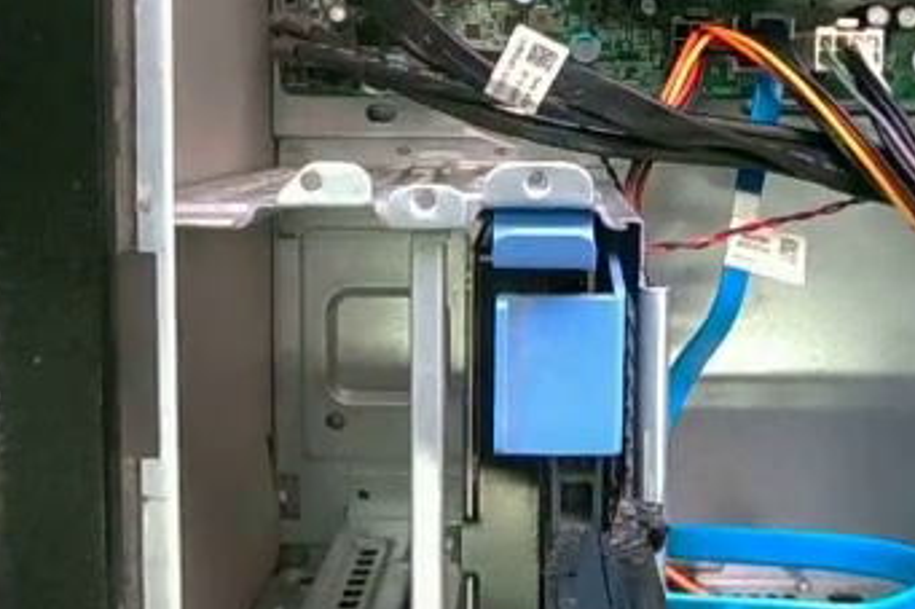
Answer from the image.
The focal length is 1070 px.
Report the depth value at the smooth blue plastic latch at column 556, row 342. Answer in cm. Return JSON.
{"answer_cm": 17.1}

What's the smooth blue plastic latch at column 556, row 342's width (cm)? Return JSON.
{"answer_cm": 2.1}

